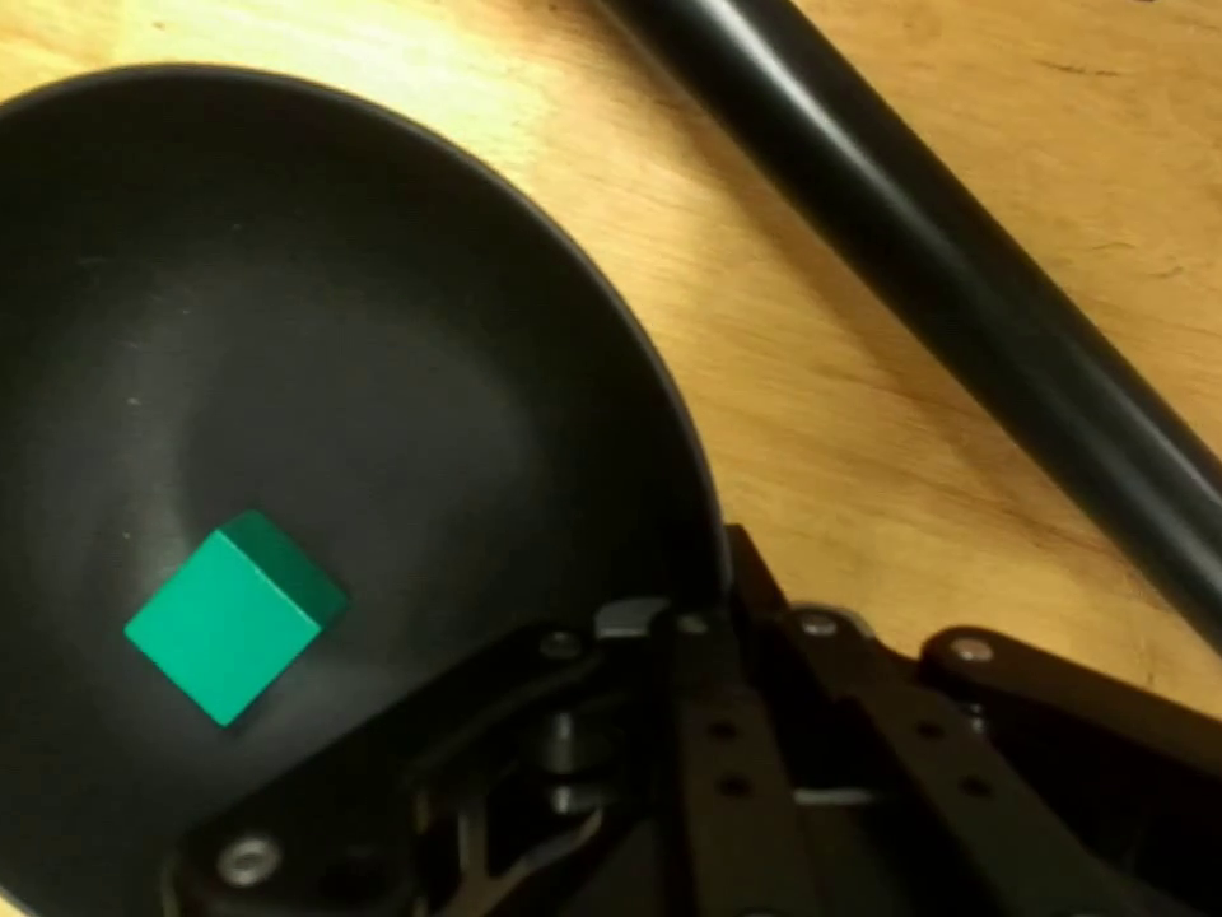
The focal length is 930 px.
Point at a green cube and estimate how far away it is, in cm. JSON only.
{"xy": [232, 619], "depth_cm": 19.5}
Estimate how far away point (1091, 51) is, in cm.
22.6
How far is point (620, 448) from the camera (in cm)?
17.5
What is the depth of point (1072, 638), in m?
0.241
